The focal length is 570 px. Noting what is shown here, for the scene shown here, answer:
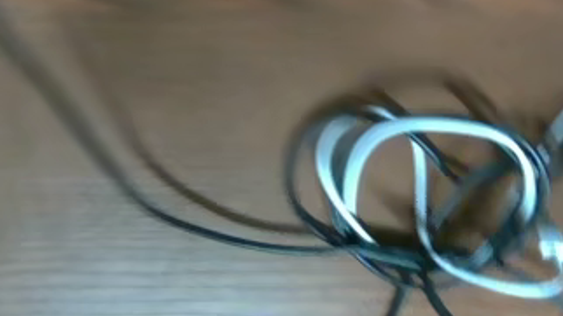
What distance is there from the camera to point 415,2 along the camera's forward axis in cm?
32.1

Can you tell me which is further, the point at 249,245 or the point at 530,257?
the point at 530,257

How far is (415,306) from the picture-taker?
32.2cm

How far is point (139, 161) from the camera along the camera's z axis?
0.290 m

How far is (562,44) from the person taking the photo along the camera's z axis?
34.0cm

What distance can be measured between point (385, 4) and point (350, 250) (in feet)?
0.450

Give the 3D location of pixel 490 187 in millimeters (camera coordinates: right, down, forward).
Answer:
(118, 17, 331)

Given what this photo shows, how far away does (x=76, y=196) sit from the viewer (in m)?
0.284

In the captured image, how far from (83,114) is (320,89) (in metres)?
0.126

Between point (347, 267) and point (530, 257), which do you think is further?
point (530, 257)

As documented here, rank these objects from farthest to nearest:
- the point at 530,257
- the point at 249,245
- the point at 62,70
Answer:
the point at 530,257 > the point at 249,245 > the point at 62,70

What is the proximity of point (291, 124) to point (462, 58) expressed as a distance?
0.349 ft

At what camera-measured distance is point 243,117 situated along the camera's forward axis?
0.989ft

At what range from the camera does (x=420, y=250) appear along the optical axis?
0.322 m

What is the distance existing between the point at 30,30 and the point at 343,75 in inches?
6.49

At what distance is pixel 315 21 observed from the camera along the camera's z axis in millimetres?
309

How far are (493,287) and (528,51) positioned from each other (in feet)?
0.451

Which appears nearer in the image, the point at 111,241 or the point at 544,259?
the point at 111,241

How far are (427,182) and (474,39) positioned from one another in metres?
0.086

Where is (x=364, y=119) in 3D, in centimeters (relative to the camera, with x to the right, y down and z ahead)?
(4.5, -2.1, 31.5)

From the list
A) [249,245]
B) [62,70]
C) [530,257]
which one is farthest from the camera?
[530,257]

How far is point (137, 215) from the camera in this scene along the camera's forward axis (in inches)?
11.42

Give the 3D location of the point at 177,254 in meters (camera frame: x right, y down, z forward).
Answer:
(-0.055, 0.050, 0.295)
